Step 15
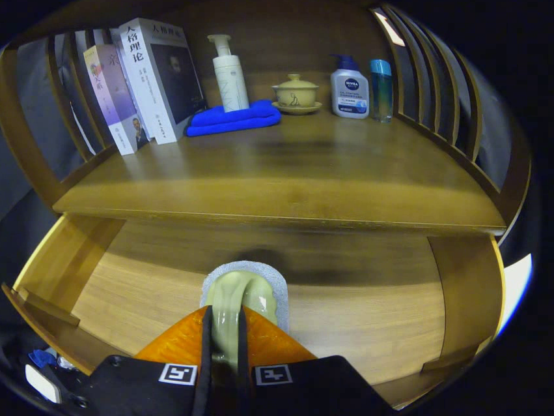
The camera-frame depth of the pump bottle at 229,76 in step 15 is 26.6 centimeters.
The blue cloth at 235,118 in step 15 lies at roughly 26.8 centimeters from the camera.
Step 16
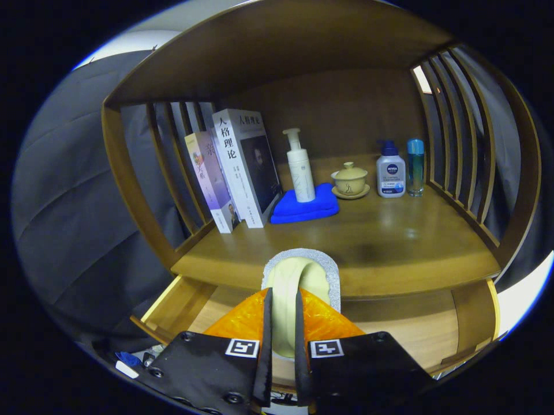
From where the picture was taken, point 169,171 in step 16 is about 32.3 centimeters away.
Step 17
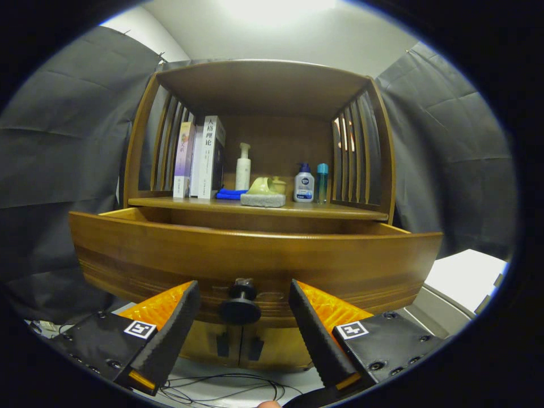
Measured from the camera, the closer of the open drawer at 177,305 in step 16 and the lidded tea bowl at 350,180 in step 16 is the open drawer.
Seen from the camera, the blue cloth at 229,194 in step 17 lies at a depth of 48.1 centimeters.
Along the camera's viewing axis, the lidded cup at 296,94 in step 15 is 29.4 centimeters out.
